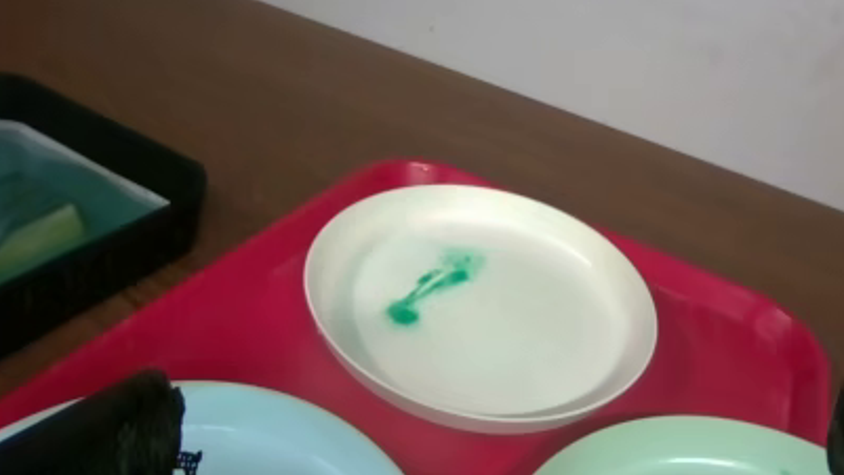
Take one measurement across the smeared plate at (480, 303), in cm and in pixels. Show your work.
Real size ≈ 18.6 cm
Edge pixels: (306, 274), (652, 343)
Apparent size = √((652 - 306)² + (343 - 274)²) = 353 px
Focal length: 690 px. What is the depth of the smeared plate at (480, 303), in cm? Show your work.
Depth = focal length × real size / apparent size = 690 × 18.6 / 353 = 36.4 cm
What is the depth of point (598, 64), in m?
0.631
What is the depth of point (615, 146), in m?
0.613
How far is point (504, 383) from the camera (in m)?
0.332
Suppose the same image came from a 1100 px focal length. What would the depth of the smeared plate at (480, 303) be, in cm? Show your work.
Depth = focal length × real size / apparent size = 1100 × 18.6 / 353 = 58.0 cm
